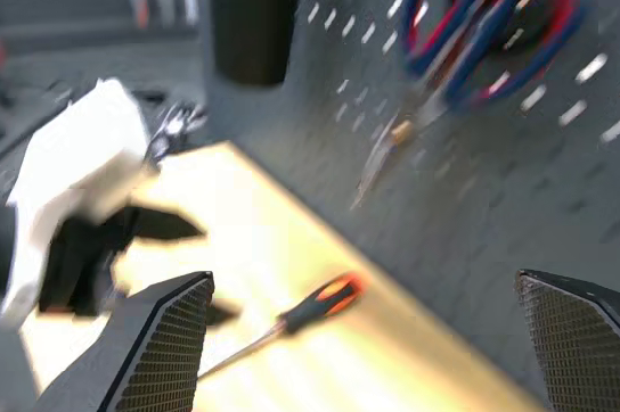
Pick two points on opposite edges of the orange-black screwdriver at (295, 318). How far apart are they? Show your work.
Actual span: about 14.0 cm
Edges: (217, 363), (360, 282)
Span in pixels = sqrt((360 - 217)^2 + (363 - 282)^2) = 164 px
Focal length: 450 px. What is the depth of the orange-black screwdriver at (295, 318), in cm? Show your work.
Depth = focal length * actual span / span in pixels = 450 * 14.0 / 164 = 38.4 cm
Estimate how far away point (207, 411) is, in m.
0.319
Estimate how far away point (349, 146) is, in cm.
39.9
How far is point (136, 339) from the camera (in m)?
0.069
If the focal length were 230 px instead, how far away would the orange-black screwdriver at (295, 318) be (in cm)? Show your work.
Depth = focal length * actual span / span in pixels = 230 * 14.0 / 164 = 19.6 cm
